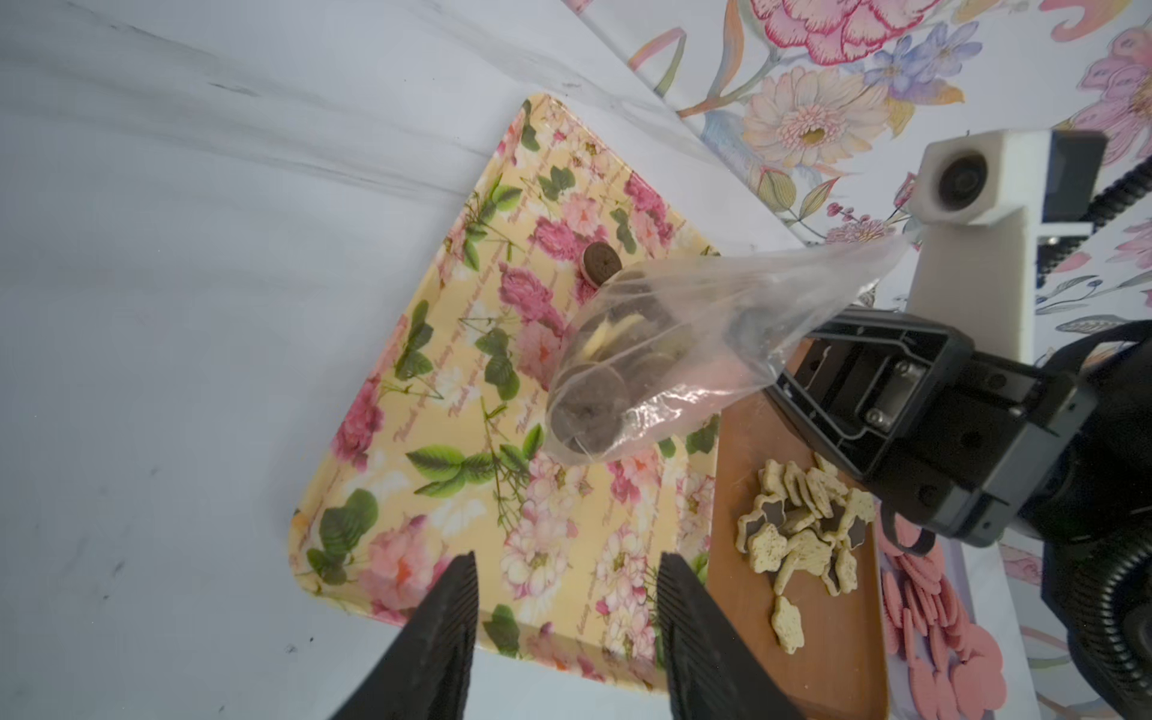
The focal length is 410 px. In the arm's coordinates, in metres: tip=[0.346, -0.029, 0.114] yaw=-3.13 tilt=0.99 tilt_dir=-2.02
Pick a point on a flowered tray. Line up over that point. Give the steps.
Flowered tray: pixel (437, 374)
Spot straight below the gripper: (439, 553)
Gap right in the image ≈ -0.010 m
Gap up in the image ≈ 0.073 m
Image right, in the arm's axes = (cos(yaw), sin(yaw)) = (cos(-3.13), sin(-3.13)) = (-1.000, -0.012)
Image up, in the arm's axes = (-sin(yaw), cos(yaw)) = (0.012, -1.000)
Move = gap right × image right + gap up × image up = -0.010 × (-1.000, -0.012) + 0.073 × (0.012, -1.000) = (0.011, -0.073) m
Goal = tip + move = (0.346, -0.029) + (0.011, -0.073) = (0.357, -0.102) m
Distance to move = √(0.011² + (-0.073)²) = 0.074 m
Lined up before the move (within 0.02 m)? 0.074 ≥ 0.02, so no
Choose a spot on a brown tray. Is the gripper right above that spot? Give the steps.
Brown tray: pixel (741, 449)
Spot straight below the gripper: (439, 553)
Gap right in the image ≈ 0.226 m
Gap up in the image ≈ 0.059 m
Image right, in the arm's axes = (cos(yaw), sin(yaw)) = (cos(-3.13), sin(-3.13)) = (-1.000, -0.012)
Image up, in the arm's axes = (-sin(yaw), cos(yaw)) = (0.012, -1.000)
Move = gap right × image right + gap up × image up = 0.226 × (-1.000, -0.012) + 0.059 × (0.012, -1.000) = (-0.225, -0.062) m
Goal = tip + move = (0.346, -0.029) + (-0.225, -0.062) = (0.121, -0.091) m
Distance to move = √((-0.225)² + (-0.062)²) = 0.233 m
Lined up (within 0.02 m)? 0.233 ≥ 0.02, so no
